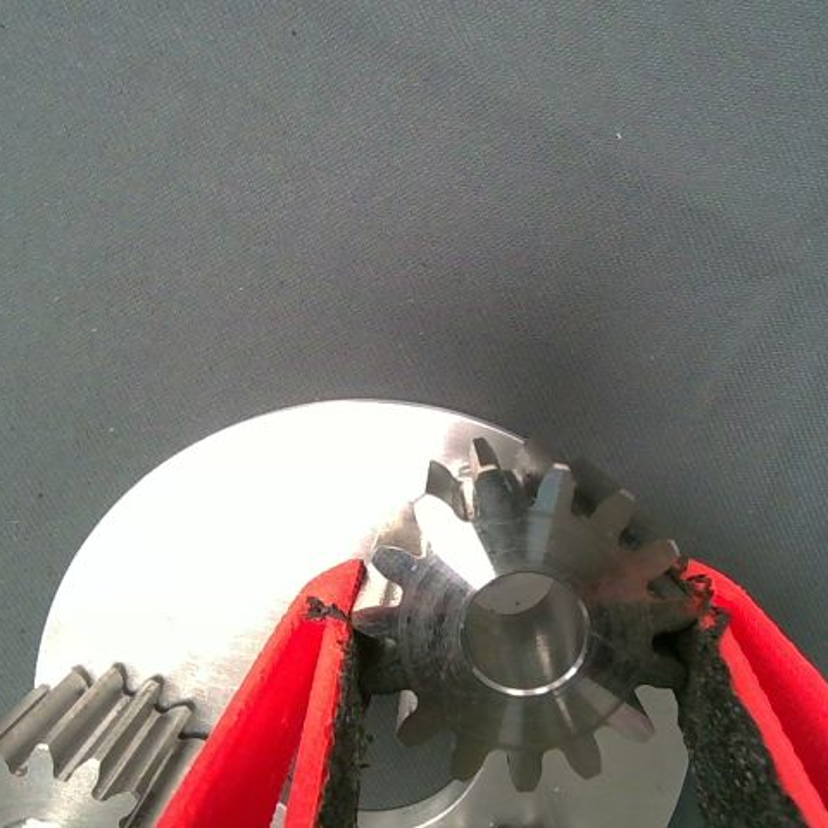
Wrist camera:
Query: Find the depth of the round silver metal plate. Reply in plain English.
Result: 13cm, roughly.
